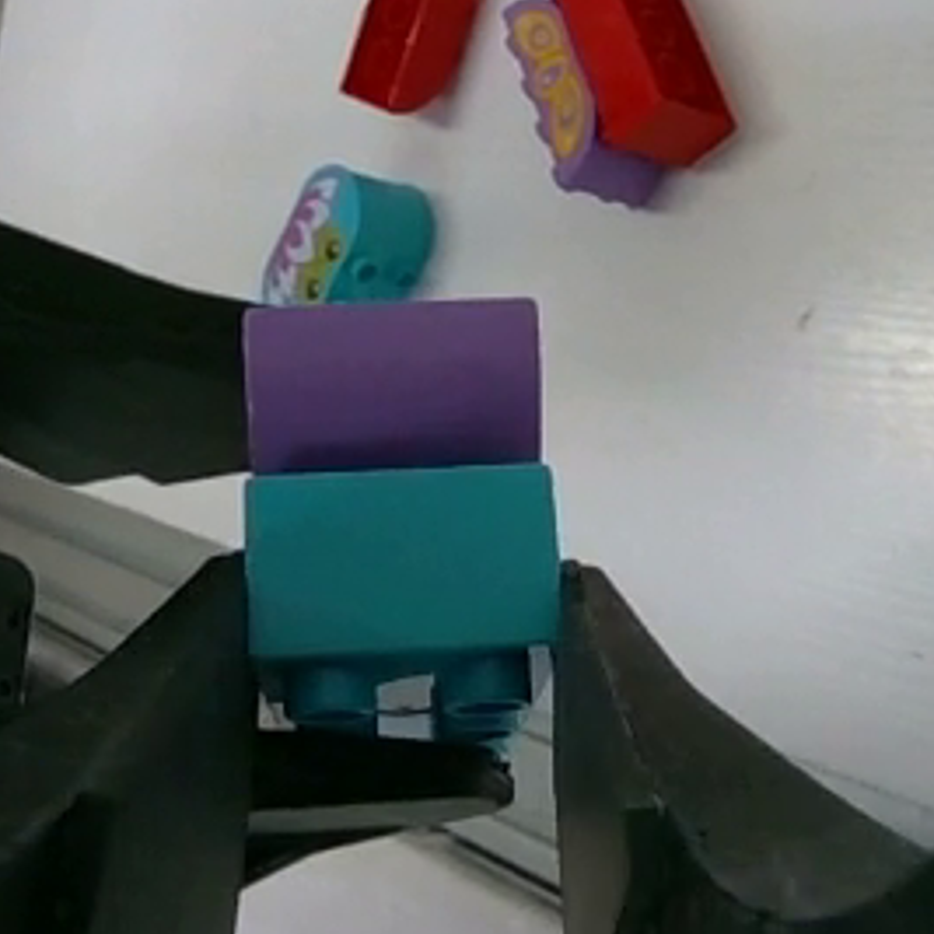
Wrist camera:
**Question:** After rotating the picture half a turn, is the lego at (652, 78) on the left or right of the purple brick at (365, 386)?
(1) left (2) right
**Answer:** 1

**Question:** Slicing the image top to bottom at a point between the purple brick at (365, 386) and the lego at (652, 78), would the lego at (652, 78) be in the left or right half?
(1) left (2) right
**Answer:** 2

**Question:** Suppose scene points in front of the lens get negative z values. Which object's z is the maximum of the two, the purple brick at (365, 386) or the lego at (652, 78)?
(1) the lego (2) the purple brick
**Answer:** 2

